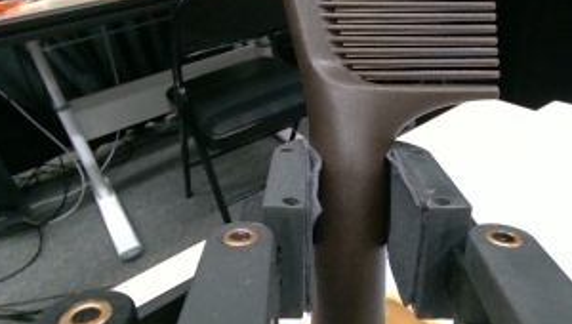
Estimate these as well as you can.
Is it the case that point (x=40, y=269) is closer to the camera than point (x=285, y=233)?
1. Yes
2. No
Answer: 2.
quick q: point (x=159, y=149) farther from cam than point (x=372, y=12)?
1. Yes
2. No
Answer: 1.
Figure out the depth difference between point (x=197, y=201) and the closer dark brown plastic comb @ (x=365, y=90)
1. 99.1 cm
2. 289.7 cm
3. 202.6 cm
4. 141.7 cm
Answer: 4.
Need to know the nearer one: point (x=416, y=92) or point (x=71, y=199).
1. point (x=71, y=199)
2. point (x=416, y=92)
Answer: 2.
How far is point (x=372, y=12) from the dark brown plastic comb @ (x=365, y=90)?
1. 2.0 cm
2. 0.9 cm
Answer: 1.
